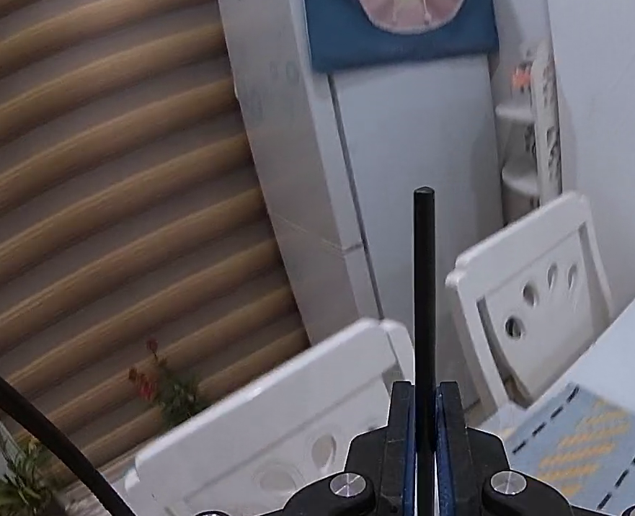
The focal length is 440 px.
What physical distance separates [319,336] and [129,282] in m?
0.66

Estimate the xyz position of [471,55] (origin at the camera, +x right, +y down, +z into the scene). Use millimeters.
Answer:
(359, -513, 979)

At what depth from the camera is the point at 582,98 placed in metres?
0.69

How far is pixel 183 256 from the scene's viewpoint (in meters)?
1.45

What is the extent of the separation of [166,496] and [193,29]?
1.33m

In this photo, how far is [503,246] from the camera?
0.58 metres

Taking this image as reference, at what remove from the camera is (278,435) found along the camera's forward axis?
0.43 m

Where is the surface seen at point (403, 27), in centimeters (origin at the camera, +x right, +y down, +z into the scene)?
(16.4, -50.6, 86.1)

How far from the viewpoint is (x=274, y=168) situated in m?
1.19

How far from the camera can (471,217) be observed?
112.4 cm

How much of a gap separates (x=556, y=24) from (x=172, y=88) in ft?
3.61

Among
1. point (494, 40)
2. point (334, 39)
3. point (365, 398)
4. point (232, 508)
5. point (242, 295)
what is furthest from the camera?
point (242, 295)

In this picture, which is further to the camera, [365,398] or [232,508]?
[365,398]

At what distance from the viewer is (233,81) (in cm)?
136.9

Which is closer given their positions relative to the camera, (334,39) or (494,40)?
(334,39)

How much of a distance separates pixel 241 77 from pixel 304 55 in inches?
16.41

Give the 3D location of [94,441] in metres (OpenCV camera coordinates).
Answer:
(-0.860, 0.642, 1.398)

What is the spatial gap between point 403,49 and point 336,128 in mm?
234

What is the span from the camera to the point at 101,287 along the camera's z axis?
133.2 centimetres

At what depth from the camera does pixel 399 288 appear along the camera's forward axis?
108.1 centimetres

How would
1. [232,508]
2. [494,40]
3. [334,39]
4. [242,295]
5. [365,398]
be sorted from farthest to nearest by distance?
[242,295]
[494,40]
[334,39]
[365,398]
[232,508]

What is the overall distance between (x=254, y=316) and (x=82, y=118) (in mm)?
913

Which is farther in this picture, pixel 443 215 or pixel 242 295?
pixel 242 295
